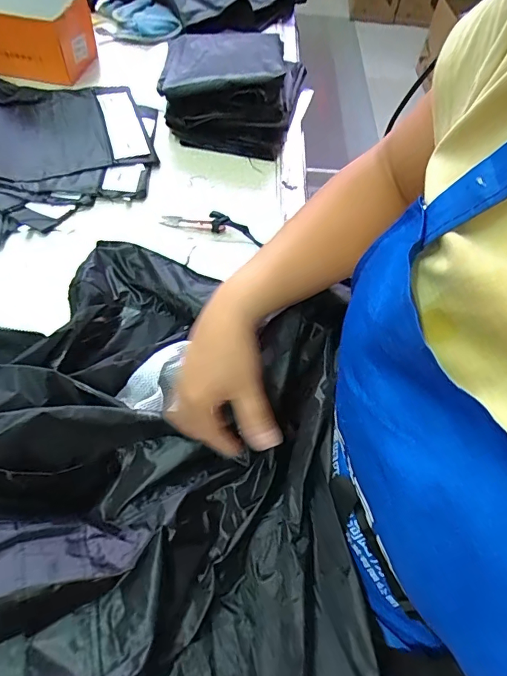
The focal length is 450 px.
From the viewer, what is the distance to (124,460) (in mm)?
457

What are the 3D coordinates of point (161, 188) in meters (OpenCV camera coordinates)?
(-0.156, -0.252, 0.760)

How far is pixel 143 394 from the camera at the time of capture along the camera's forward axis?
506 millimetres

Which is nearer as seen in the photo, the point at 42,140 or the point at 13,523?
the point at 13,523

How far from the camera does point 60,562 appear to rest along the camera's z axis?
36.4cm

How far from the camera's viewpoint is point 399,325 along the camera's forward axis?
0.677 ft

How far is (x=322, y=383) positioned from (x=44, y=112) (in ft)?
2.58

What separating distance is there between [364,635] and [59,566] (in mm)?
245

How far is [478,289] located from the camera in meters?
0.20

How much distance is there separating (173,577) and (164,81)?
2.771 feet

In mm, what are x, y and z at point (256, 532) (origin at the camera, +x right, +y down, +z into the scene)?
(3, 180, 416)

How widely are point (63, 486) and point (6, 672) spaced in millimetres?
142

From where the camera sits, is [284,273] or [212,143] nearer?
[284,273]

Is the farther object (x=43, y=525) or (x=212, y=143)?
(x=212, y=143)

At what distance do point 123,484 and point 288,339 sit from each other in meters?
0.22

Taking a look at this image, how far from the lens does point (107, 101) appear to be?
2.997 ft

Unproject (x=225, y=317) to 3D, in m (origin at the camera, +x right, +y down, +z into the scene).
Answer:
(-0.023, -0.017, 0.370)

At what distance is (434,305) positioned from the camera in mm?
220

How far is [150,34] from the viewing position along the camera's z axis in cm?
112.0

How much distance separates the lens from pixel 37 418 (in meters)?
0.41

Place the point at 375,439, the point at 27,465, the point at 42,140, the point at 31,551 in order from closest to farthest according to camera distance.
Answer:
the point at 375,439, the point at 31,551, the point at 27,465, the point at 42,140

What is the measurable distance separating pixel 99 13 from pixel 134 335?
110.2cm

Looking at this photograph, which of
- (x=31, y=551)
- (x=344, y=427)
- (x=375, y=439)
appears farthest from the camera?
(x=31, y=551)
